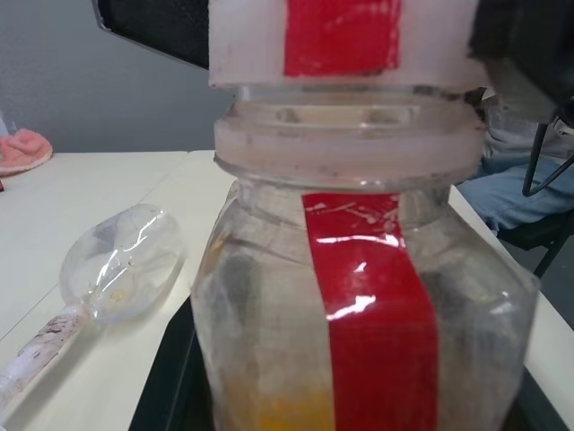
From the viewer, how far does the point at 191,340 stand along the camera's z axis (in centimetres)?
6.6

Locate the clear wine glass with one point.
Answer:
(122, 260)

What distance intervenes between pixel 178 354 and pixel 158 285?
0.245 meters

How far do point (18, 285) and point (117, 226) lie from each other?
13.8 centimetres

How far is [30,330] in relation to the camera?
274mm

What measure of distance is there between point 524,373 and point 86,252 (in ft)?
0.887

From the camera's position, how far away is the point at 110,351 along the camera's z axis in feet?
0.816

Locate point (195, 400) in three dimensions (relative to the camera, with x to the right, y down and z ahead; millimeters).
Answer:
(-16, 32, 60)

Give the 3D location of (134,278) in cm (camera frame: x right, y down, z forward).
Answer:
(-11.8, 4.9, 26.7)

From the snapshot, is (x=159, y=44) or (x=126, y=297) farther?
(x=126, y=297)

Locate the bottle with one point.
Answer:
[359, 296]

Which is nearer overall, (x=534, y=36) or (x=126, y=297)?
(x=534, y=36)

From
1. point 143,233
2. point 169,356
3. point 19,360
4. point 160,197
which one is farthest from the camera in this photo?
point 160,197

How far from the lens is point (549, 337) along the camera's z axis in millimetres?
243

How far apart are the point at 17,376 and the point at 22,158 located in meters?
0.627

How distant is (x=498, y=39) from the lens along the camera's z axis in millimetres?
66

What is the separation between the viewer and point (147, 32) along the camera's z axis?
0.072 meters

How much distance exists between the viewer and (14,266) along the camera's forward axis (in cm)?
35.7

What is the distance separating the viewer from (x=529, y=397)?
6.4cm
